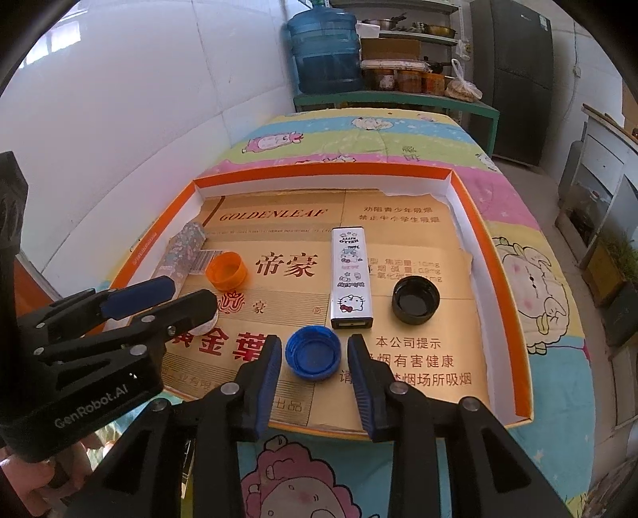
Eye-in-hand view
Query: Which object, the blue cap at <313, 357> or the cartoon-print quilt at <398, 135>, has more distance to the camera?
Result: cartoon-print quilt
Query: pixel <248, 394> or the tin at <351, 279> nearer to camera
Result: pixel <248, 394>
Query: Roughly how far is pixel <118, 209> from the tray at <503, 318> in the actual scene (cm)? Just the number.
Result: 40.8
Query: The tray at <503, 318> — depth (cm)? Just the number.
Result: 11.2
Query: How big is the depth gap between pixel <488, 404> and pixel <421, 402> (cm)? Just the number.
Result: 3.3
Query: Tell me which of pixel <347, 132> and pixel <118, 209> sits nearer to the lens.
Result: pixel <118, 209>
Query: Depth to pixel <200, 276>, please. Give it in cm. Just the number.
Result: 19.1
